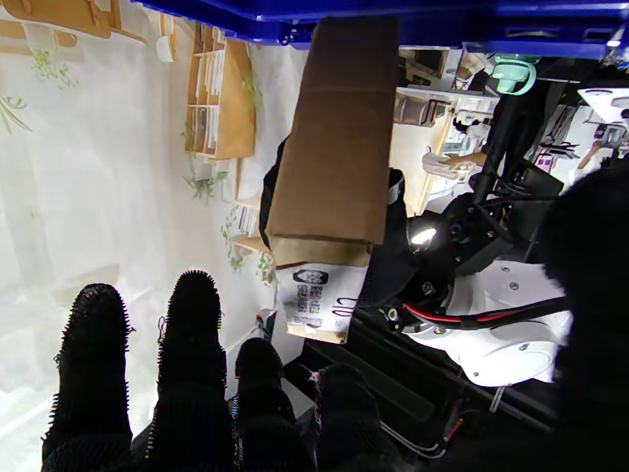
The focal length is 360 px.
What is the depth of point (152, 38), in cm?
72.1
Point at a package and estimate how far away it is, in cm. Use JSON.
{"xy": [326, 223], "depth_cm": 10.8}
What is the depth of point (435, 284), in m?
0.282
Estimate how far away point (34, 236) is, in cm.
55.9
